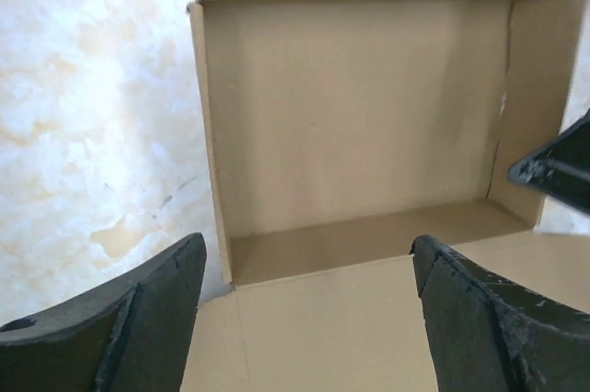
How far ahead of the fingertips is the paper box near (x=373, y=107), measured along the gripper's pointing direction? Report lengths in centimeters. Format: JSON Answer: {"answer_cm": 18.8}
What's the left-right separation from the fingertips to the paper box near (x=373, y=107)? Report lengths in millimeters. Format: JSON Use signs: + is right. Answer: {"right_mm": 47}
